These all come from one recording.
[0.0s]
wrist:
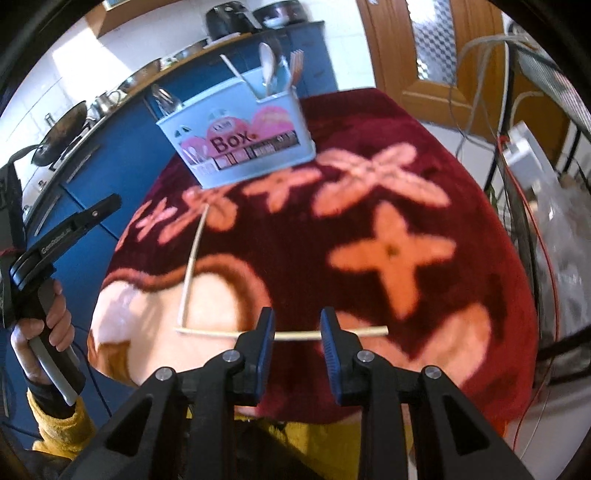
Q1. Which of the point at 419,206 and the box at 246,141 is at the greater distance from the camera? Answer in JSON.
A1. {"estimate": "box at 246,141"}

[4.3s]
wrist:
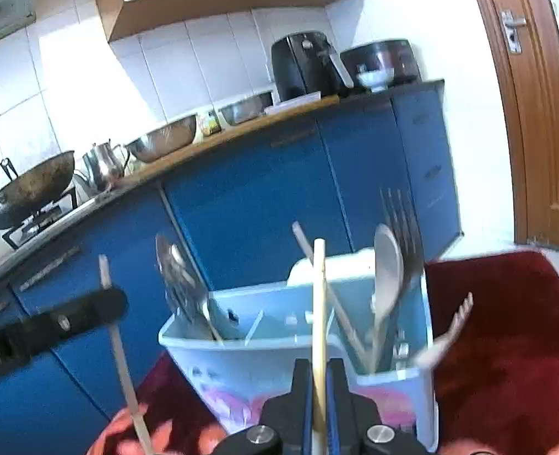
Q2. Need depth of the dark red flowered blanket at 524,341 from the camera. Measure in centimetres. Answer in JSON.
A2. {"estimate_cm": 26.1}

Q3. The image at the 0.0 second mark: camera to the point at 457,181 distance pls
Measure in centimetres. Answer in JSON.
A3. {"estimate_cm": 19.6}

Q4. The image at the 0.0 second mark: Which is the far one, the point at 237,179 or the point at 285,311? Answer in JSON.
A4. {"estimate": "point at 237,179"}

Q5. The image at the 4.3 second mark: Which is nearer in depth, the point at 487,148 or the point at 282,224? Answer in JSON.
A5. {"estimate": "point at 282,224"}

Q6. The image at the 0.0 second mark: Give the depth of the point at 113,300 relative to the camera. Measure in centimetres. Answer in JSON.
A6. {"estimate_cm": 25.6}

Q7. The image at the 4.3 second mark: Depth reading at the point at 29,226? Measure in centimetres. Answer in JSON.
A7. {"estimate_cm": 70.8}

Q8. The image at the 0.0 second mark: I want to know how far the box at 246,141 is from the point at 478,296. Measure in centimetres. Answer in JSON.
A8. {"estimate_cm": 30.7}

